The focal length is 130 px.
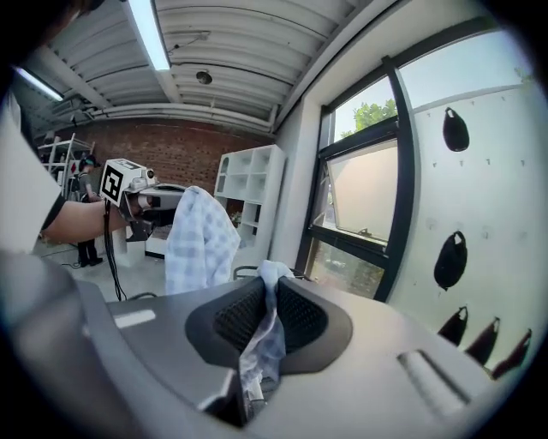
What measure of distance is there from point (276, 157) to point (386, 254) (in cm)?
128.7

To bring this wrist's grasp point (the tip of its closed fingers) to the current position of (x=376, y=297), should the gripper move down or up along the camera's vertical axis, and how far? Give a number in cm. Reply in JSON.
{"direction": "down", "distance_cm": 40.1}

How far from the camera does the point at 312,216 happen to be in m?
1.30

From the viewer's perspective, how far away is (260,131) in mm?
2004

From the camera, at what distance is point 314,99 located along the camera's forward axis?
1183mm

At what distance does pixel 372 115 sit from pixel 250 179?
1347mm

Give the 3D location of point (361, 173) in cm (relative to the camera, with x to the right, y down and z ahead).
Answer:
(72.6, -34.0, 92.8)

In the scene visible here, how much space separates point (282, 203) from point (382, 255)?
102.9 centimetres

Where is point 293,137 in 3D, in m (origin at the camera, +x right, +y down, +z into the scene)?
(0.222, -0.904, 1.379)

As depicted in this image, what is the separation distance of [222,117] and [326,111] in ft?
4.93

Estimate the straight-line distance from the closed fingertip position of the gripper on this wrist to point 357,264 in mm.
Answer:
1033

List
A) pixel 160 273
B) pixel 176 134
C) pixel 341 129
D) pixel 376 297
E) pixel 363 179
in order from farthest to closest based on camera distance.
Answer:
pixel 176 134 > pixel 160 273 > pixel 341 129 > pixel 363 179 > pixel 376 297

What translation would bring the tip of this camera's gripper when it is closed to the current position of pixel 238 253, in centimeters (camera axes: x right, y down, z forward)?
(-33.3, 31.4, 106.3)

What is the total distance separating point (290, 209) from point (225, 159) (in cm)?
125.2

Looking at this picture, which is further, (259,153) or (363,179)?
(259,153)

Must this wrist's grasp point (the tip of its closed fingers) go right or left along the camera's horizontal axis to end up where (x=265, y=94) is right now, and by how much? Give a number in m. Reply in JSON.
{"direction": "left", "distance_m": 0.118}

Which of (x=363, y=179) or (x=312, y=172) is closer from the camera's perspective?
(x=363, y=179)

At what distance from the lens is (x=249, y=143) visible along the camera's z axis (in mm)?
2087

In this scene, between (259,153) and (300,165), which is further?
(259,153)

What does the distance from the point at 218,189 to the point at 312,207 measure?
4.396 feet

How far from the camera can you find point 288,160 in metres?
1.41

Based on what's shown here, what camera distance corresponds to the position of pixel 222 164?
69.29 inches

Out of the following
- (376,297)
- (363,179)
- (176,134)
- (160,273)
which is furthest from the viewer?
(176,134)

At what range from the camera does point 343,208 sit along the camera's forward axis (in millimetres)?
1128

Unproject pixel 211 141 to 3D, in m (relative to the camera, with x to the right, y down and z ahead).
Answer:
(-1.054, -1.225, 1.887)

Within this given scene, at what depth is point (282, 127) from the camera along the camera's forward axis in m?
1.87

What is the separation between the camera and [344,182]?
43.99 inches
